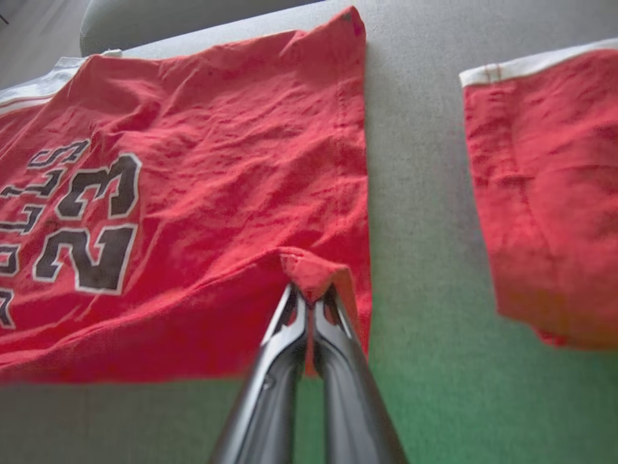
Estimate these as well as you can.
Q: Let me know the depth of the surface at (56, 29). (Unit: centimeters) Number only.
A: 148.6
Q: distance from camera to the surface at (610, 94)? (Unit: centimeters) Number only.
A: 12.8
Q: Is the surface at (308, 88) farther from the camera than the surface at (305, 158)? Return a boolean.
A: True
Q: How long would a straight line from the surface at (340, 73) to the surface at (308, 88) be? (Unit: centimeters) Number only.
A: 2.4
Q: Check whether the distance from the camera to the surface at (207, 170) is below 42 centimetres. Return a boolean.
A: True
